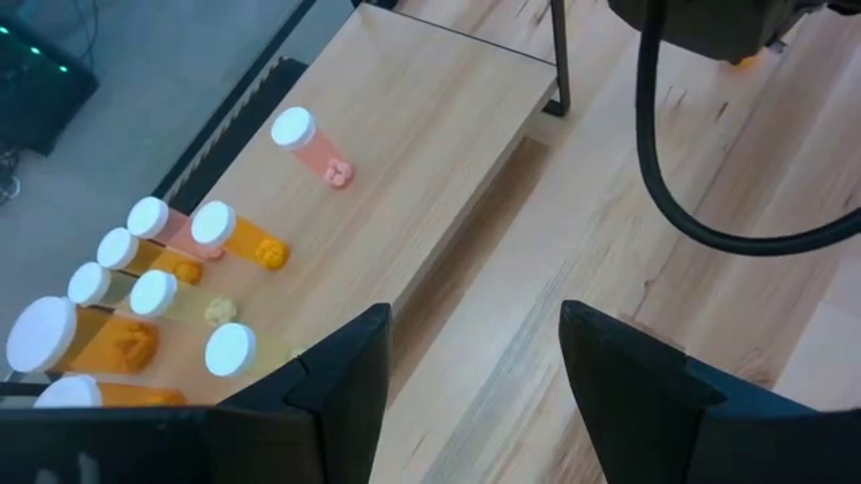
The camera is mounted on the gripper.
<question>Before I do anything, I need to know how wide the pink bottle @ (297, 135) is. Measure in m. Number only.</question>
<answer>0.024</answer>
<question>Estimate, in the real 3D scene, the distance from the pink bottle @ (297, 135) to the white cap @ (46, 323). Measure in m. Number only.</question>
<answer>0.188</answer>
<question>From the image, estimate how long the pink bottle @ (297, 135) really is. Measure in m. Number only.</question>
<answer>0.065</answer>
